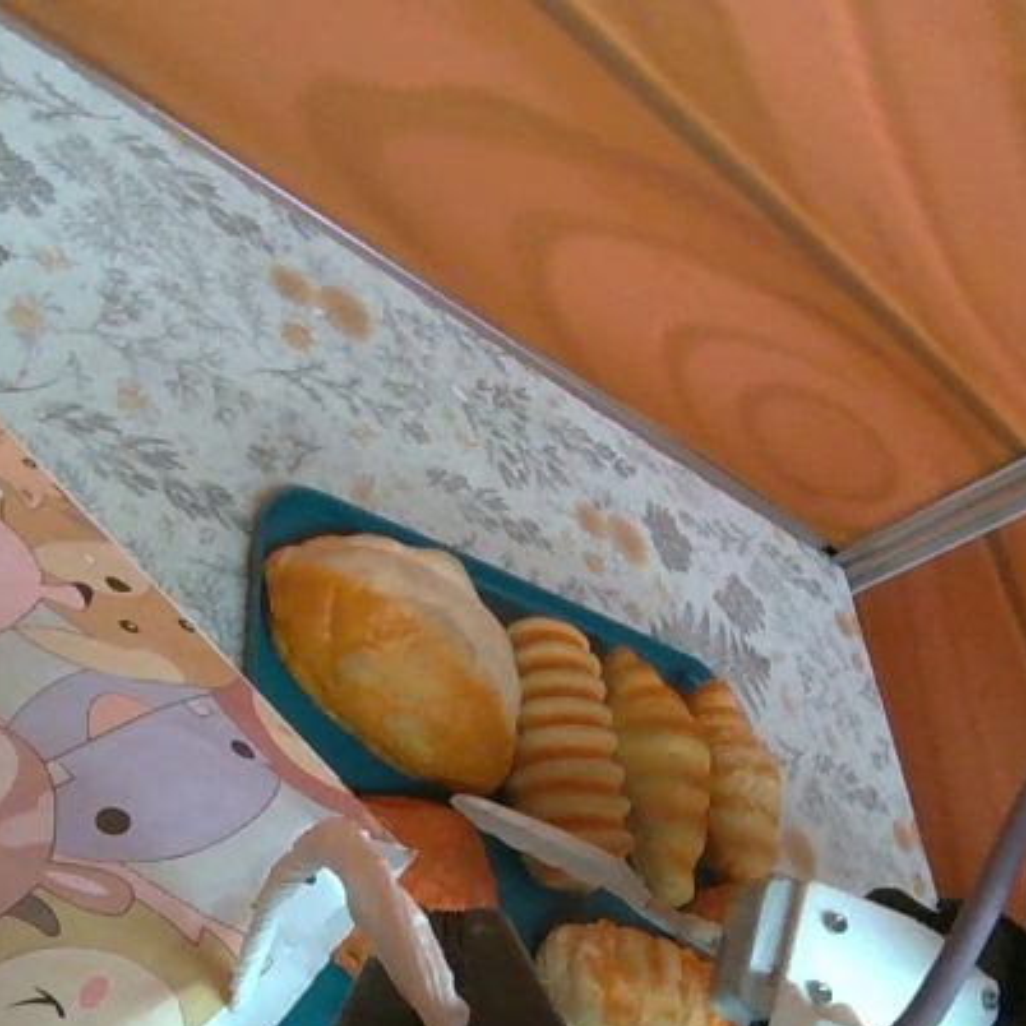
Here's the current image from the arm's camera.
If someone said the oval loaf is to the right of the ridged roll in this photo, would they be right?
No
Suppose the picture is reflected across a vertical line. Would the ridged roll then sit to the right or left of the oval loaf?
Left
